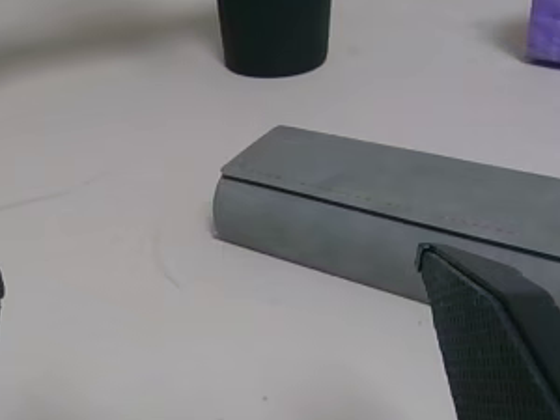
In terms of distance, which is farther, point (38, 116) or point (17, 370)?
point (38, 116)

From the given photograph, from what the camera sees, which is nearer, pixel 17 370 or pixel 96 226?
pixel 17 370

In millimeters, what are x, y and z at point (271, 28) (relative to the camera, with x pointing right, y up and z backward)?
(-6, 101, -418)

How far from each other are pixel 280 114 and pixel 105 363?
0.20m

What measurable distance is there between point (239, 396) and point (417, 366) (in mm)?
53

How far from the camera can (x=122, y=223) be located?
300 mm

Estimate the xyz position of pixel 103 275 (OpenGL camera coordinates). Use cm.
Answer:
(-6.6, -2.4, -26.7)

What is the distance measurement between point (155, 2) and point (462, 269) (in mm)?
513

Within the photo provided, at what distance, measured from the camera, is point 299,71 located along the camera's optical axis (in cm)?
43.7

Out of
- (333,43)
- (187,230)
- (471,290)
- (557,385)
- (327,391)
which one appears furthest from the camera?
(333,43)

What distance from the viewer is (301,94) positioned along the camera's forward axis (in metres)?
0.41

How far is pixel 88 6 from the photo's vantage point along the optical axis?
0.59 metres

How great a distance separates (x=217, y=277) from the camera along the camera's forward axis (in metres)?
0.27

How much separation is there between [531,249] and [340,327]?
6.0 centimetres

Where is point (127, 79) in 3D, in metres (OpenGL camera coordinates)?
(-0.093, 0.080, -0.445)

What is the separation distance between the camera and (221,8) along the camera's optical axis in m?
0.43

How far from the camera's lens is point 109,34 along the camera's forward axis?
521 millimetres

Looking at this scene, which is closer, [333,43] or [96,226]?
[96,226]

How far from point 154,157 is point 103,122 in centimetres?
5.6

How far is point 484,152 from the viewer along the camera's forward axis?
341mm

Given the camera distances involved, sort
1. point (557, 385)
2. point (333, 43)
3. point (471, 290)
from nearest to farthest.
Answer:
point (557, 385) → point (471, 290) → point (333, 43)

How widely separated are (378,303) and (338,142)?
72 mm

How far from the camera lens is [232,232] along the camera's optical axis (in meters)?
0.28
